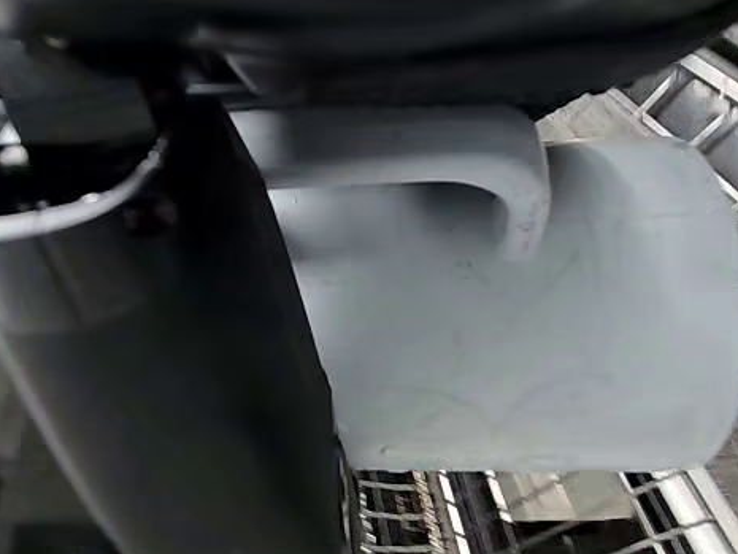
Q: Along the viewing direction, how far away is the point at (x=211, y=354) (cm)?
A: 5.3 centimeters
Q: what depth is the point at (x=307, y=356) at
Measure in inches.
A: 2.6 inches
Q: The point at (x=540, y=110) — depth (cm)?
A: 7.8 centimeters
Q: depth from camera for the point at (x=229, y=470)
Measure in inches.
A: 2.4 inches
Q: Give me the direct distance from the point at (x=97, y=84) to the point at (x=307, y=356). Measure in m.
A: 0.040 meters
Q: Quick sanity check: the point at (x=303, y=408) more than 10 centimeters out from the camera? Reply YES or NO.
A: NO
